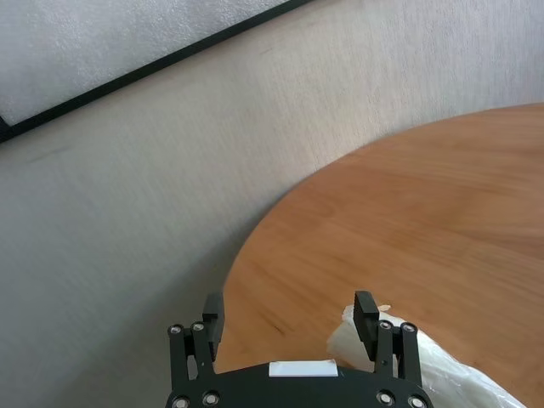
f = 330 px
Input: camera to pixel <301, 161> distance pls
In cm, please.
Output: In camera coordinates, pixel <301, 161> has a depth of 55.0 centimeters.
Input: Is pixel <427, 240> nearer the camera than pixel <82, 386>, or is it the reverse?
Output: Of pixel <82, 386> and pixel <427, 240>, the one nearer the lens is pixel <427, 240>.
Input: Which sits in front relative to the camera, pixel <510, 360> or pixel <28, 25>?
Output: Between pixel <510, 360> and pixel <28, 25>, the one more in the foreground is pixel <510, 360>.
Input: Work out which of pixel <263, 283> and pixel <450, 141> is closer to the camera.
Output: Checking pixel <263, 283> against pixel <450, 141>, the one with less depth is pixel <263, 283>.
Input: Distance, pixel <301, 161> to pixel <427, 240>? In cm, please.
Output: distance from pixel <301, 161> to pixel <427, 240> is roughly 25.8 centimeters
